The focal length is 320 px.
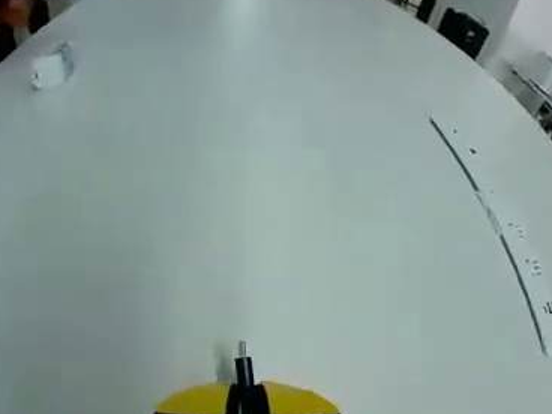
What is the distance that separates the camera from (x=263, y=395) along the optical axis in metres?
0.096

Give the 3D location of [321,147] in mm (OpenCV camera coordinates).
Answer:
(38, -49, 255)

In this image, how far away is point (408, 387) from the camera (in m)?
0.140

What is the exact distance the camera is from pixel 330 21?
590mm

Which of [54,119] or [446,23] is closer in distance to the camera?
[54,119]

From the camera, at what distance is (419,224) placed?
224 millimetres

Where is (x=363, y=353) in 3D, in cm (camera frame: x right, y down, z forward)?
(4.8, 7.5, 14.9)

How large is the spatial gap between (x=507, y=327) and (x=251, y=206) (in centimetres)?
21.4

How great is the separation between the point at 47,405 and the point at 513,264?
0.354m

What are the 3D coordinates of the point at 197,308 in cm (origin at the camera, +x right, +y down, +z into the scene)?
(-3.8, 4.9, 14.5)

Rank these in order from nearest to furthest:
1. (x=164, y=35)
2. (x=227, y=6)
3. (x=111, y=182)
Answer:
(x=111, y=182) → (x=164, y=35) → (x=227, y=6)

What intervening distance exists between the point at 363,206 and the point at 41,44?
0.484 metres

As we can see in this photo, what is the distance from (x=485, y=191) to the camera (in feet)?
0.952

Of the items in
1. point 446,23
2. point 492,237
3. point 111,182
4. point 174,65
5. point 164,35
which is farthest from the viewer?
point 446,23

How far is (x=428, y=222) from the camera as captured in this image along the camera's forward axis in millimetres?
228

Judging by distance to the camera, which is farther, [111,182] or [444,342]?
[111,182]

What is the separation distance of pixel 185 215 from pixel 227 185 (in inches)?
1.44

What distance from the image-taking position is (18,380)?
3.73 inches

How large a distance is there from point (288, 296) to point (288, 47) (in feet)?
1.202

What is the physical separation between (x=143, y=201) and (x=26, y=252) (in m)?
0.079

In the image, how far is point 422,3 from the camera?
3058mm

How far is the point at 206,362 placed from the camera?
0.129 m

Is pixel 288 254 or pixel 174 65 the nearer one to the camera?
pixel 288 254
